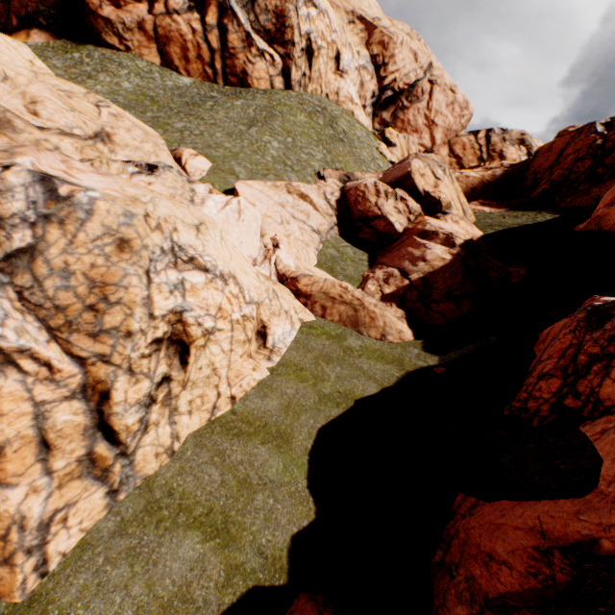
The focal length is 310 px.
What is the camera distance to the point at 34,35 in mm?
34531

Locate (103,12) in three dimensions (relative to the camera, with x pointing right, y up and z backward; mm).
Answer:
(-22267, 32221, -33531)

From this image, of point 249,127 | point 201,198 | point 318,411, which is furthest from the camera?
point 249,127

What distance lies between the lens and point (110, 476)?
8.23 m

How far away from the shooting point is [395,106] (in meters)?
60.0

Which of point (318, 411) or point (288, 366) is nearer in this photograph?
point (318, 411)

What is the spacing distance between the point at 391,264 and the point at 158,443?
1680 centimetres

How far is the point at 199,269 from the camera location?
946cm

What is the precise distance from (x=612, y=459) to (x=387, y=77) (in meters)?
66.0

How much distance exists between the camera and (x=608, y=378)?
318 inches

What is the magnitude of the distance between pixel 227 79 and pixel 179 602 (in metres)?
47.6

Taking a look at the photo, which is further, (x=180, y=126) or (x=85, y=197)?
(x=180, y=126)

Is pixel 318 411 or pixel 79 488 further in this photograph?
pixel 318 411

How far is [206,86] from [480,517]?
46.3m

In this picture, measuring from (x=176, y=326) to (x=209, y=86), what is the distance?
4021 cm

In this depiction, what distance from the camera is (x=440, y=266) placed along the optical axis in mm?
18891

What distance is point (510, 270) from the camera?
19.5m

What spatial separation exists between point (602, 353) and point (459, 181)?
37658 mm

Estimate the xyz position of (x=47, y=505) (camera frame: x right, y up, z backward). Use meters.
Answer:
(-6.01, -4.59, -7.11)

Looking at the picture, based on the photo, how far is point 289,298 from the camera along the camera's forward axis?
52.7ft

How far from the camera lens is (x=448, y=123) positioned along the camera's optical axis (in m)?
63.3

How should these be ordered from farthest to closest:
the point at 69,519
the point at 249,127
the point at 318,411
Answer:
the point at 249,127 > the point at 318,411 > the point at 69,519

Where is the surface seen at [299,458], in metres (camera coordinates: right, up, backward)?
(-0.27, -5.03, -10.22)
